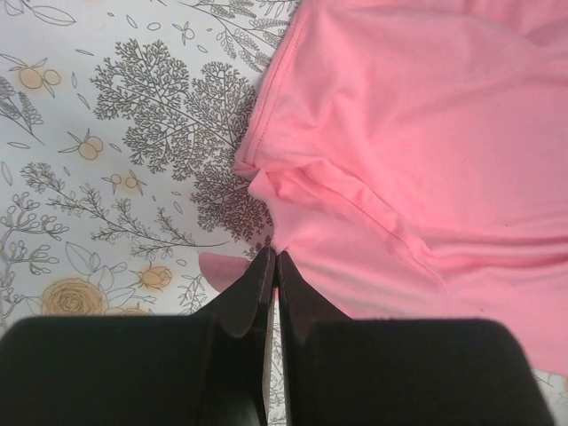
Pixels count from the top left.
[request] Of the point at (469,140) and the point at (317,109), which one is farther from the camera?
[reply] the point at (469,140)
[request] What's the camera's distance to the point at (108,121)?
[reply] about 20.8 cm
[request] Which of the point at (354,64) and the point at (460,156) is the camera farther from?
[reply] the point at (460,156)
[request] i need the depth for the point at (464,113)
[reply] about 24.8 cm
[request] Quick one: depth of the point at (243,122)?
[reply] about 22.6 cm
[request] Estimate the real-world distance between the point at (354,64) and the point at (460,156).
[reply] about 10.8 cm
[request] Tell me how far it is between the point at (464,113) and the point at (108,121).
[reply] about 24.0 cm
